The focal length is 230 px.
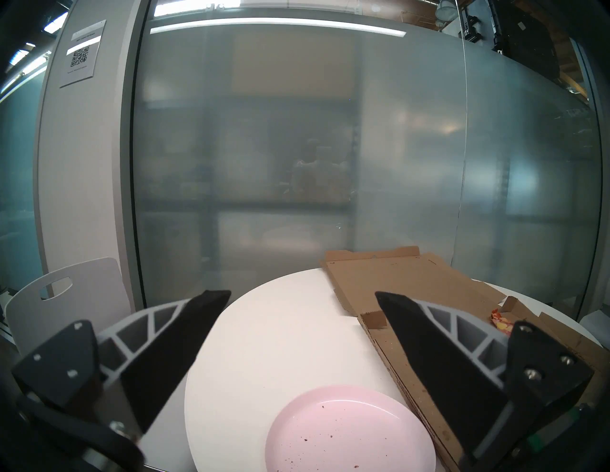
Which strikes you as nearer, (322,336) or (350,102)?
(322,336)

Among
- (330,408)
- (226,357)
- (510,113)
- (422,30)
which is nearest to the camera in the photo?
(330,408)

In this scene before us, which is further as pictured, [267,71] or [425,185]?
[425,185]

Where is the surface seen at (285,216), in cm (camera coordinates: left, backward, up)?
(7.1, -92.5, 7.4)

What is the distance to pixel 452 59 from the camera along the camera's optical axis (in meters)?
0.799

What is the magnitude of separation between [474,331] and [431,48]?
117.1 centimetres

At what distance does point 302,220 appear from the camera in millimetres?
929

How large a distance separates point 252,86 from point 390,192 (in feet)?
2.209

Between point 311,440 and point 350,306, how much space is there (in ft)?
1.030

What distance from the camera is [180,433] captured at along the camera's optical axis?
25.5cm

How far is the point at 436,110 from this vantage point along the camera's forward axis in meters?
0.846

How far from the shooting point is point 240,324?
1.544 ft

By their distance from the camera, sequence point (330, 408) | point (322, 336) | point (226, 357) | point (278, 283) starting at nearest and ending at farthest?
point (330, 408)
point (226, 357)
point (322, 336)
point (278, 283)

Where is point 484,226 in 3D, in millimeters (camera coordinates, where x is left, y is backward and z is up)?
(-806, -946, 39)

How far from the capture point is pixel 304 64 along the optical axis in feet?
2.641

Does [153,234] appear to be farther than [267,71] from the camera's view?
Yes

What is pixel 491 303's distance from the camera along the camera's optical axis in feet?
1.784

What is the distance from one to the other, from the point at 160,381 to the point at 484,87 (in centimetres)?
131.0

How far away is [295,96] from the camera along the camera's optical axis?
830mm

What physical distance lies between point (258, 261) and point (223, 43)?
2.862 feet

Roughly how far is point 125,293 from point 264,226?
1.847 feet

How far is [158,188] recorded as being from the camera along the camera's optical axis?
880 mm

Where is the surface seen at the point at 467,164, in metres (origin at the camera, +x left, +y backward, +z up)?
(-0.688, -0.890, 0.296)
